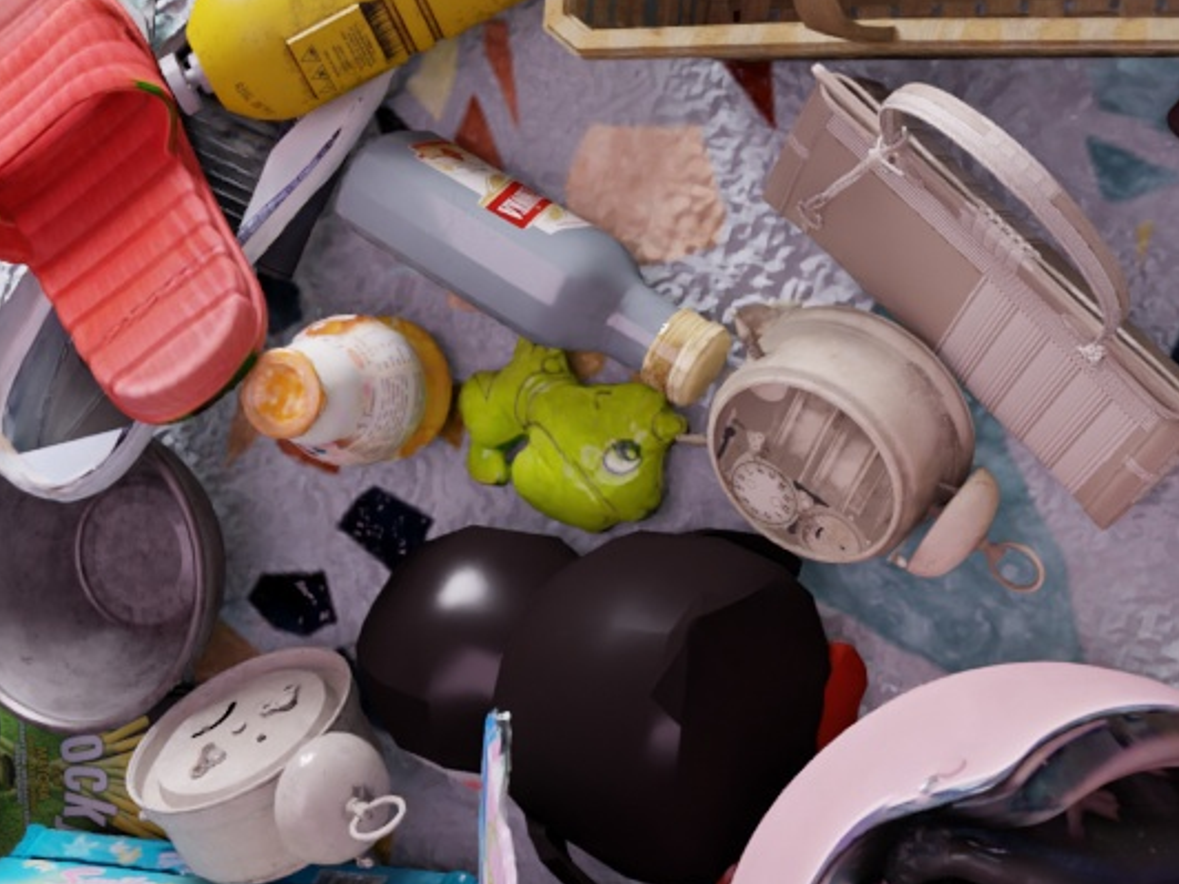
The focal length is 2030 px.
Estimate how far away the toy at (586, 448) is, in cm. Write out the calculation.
Endpoints: (456, 395), (665, 479)
Actual size ≈ 9.2 cm
Size in pixels = √((665 − 456)² + (479 − 395)²) = 225 px
Depth = focal length × actual size ÷ size in pixels = 2030 × 9.2 ÷ 225 = 83.0 cm
